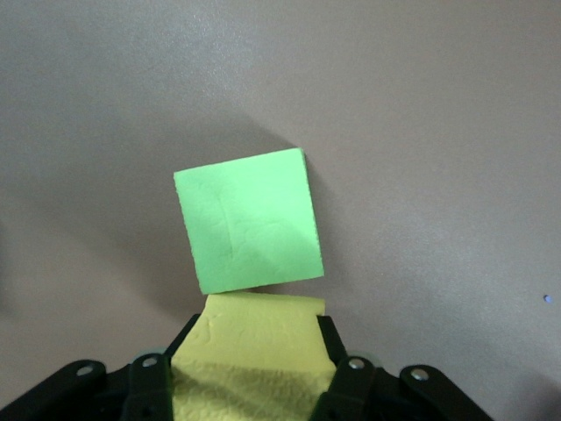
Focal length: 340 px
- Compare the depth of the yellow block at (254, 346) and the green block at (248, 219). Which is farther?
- the green block
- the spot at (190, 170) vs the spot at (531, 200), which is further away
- the spot at (531, 200)
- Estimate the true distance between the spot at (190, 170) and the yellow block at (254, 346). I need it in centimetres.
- roughly 8.1cm
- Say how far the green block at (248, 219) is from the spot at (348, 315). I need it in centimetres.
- roughly 11.1cm
